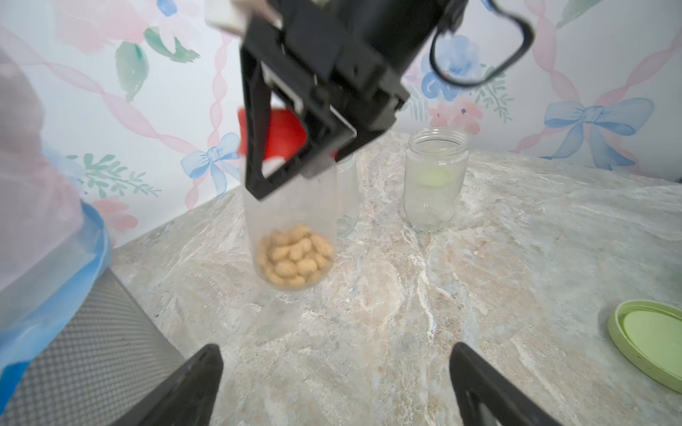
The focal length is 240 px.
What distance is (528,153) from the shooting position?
0.56m

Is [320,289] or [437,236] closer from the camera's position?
[320,289]

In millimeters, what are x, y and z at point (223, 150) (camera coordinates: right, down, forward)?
(-281, -139, 567)

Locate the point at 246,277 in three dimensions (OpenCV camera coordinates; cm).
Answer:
(-14.1, 8.9, 35.0)

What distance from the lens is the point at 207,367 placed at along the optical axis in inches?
3.18

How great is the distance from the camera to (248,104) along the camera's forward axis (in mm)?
131

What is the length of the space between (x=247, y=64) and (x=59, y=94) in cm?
47.8

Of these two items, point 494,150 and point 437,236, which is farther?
point 494,150

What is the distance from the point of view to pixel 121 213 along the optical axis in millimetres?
464

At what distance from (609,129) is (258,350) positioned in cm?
69.2

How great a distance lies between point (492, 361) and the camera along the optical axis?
9.18 inches

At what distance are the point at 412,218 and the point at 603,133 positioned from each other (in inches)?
16.87

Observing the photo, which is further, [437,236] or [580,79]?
[580,79]

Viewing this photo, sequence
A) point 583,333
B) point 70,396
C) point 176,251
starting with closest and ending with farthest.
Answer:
point 70,396, point 583,333, point 176,251

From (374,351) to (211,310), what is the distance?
0.711 feet

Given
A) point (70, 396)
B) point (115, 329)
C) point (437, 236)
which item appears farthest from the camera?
point (437, 236)

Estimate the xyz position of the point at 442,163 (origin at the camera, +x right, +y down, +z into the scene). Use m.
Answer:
(0.128, -0.058, 0.304)

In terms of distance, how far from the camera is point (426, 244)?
360 millimetres

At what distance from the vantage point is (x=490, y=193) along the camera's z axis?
437 millimetres

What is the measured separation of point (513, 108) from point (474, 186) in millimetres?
236

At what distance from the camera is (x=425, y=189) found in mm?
333

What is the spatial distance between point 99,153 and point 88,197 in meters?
0.08

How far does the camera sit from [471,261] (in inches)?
12.86
